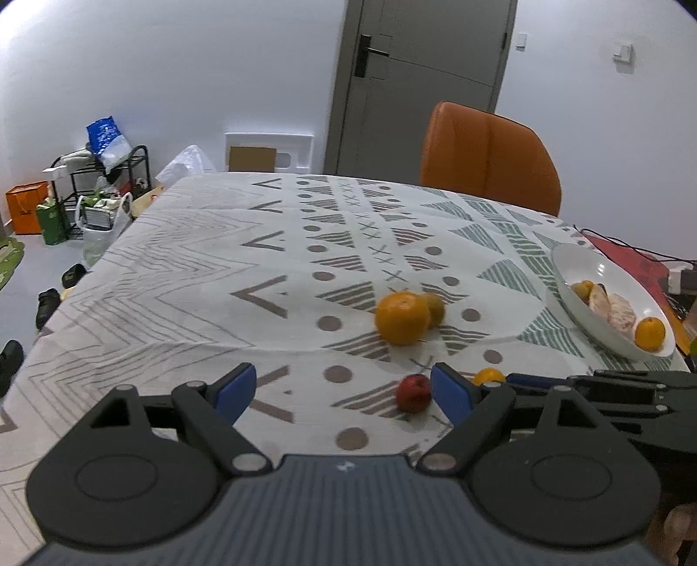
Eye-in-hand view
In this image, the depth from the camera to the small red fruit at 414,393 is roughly 186 mm.
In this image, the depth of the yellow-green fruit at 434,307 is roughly 244 mm.
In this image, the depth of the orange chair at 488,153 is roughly 758 mm.
